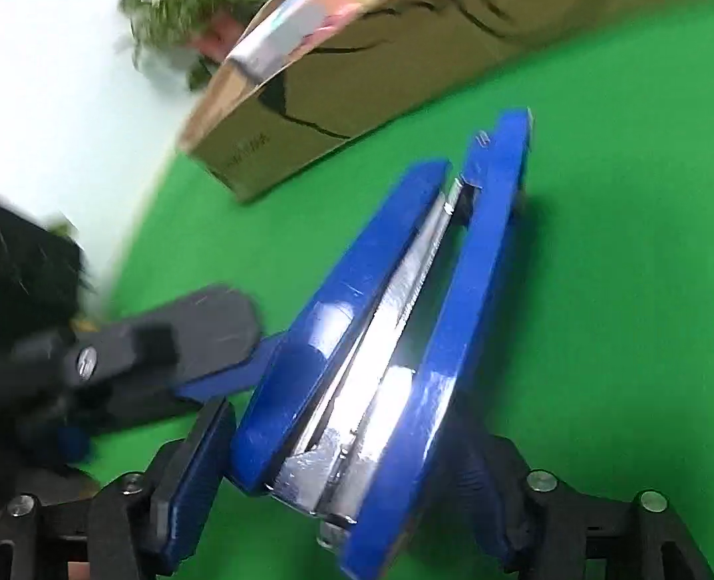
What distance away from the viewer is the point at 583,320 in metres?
0.12

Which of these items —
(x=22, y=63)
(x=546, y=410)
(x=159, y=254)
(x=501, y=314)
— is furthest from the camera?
(x=22, y=63)

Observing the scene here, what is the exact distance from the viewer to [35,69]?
2.107 feet

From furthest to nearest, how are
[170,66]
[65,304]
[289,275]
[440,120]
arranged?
[170,66], [289,275], [440,120], [65,304]

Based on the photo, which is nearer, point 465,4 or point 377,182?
point 465,4

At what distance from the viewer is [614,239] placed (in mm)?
123

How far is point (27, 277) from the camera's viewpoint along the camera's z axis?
14.9 cm

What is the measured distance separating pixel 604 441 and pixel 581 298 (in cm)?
4.9

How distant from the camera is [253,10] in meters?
0.89

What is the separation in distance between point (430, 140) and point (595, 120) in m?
0.10

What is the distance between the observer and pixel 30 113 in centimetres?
64.5

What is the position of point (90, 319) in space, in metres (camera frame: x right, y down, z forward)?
(-0.564, 0.063, 0.739)

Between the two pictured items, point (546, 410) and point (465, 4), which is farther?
point (465, 4)

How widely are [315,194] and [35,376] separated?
0.730ft

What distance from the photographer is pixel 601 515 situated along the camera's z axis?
2.48 inches

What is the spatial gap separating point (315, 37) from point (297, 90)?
39 mm

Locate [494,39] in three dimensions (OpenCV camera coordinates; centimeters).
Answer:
(7.4, -13.2, 17.9)

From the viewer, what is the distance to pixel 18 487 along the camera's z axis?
103 mm

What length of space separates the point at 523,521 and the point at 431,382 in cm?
3.8

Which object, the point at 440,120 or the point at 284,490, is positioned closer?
the point at 284,490

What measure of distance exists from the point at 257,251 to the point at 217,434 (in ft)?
0.73

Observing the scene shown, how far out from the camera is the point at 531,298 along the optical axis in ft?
0.45

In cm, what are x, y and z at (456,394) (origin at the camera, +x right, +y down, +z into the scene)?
(2.3, 2.4, 9.2)
